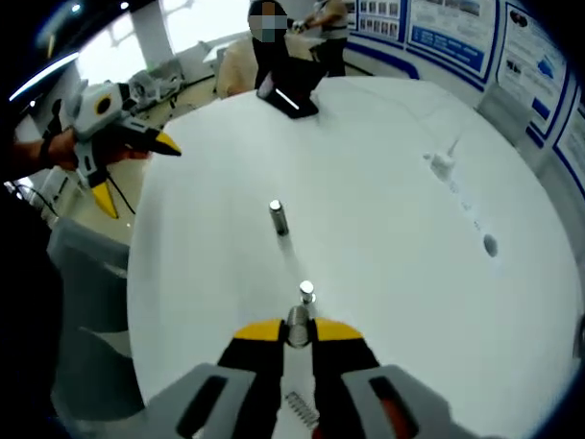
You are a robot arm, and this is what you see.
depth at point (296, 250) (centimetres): 24.9
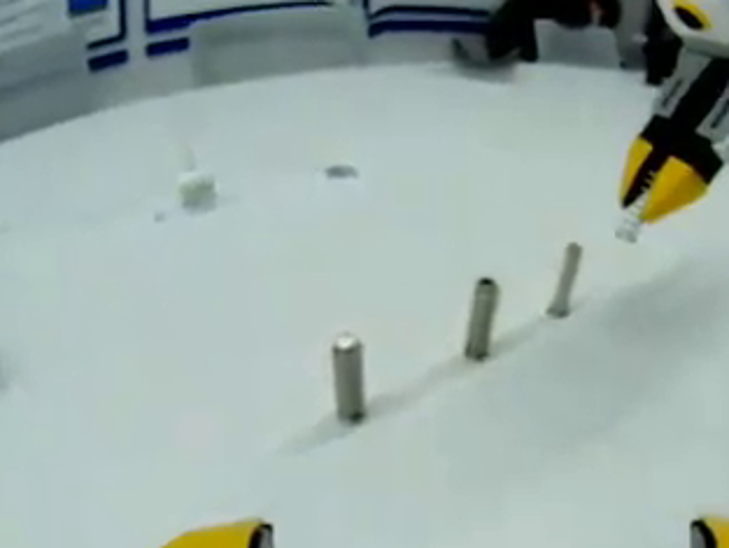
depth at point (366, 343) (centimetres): 32.5
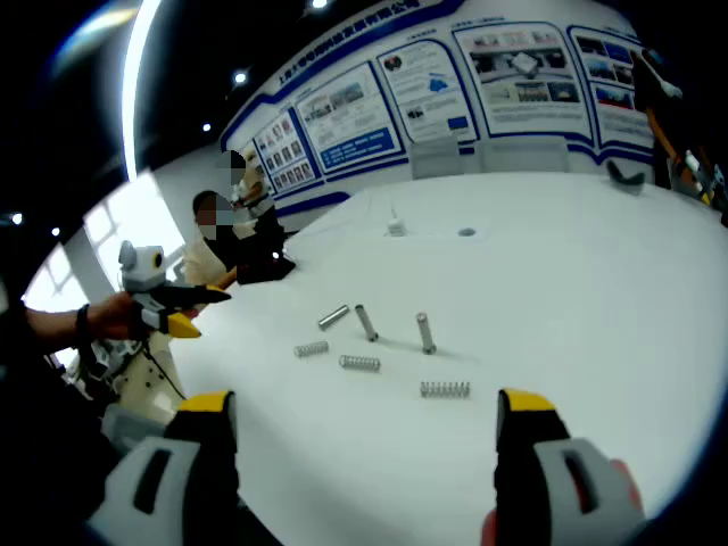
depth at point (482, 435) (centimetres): 16.6
